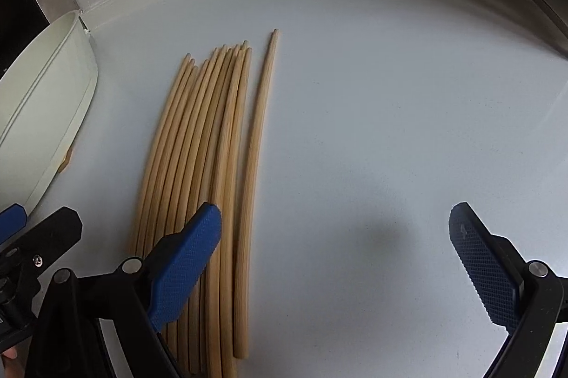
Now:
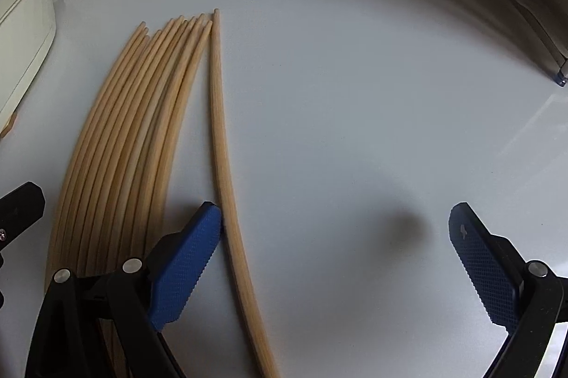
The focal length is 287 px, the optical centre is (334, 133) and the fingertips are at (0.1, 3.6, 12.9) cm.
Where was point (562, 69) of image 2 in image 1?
out of view
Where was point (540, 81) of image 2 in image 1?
[557, 64]
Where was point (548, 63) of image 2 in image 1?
[563, 45]
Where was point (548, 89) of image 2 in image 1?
[566, 71]
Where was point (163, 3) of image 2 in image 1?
[202, 34]
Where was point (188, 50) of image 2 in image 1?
[237, 74]
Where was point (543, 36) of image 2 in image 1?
[556, 20]
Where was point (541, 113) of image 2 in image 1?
[562, 95]
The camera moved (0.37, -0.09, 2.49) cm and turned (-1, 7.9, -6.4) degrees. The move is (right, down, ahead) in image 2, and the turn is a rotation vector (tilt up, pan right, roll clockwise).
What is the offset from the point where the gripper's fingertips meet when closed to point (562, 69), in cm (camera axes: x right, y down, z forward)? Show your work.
In image 1: out of view, so can't triangulate
Estimated depth ≈ 18.3 cm
Right of the camera ≈ 19.5 cm
Down from the camera ≈ -5.4 cm
Offset = (right, down, depth) - fingertips = (19.5, -5.4, 18.3) - (0.1, 3.6, 12.9) = (19.4, -9.0, 5.4) cm
Would closing now pinch that exact spot? no
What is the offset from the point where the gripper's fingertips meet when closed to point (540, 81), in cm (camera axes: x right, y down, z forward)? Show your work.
In image 1: (557, 64)
Lens distortion: too large to triangulate
Estimated depth ≈ 19.1 cm
Right of the camera ≈ 17.1 cm
Down from the camera ≈ -4.3 cm
Offset = (right, down, depth) - fingertips = (17.1, -4.3, 19.1) - (0.1, 3.6, 12.9) = (17.0, -7.9, 6.2) cm
Would closing now pinch that exact spot? no
